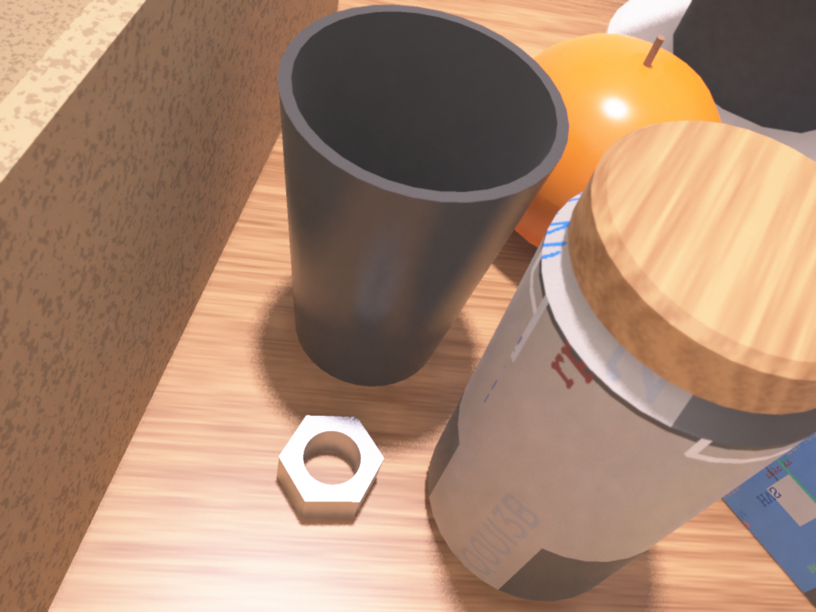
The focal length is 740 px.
**What's the camera depth reading for the cup located at (413, 132)? Use cm.**
22.2

**camera distance: the nut located at (341, 442) less than the jar located at (637, 361)? Return a boolean.**
false

**Straight-line distance, the nut located at (341, 442) to the cup located at (413, 132)? Use cm.**
9.5

**Estimate the distance between the camera and pixel (604, 177). Use cm.**
12.7

